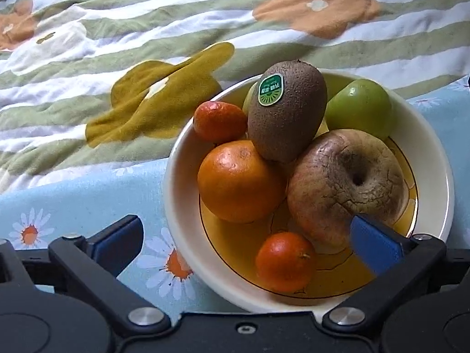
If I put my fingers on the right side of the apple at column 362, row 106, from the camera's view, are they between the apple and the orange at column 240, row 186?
no

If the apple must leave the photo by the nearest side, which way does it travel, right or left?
right

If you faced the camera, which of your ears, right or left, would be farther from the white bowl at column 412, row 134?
right

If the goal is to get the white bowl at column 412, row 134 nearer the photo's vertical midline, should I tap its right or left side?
right

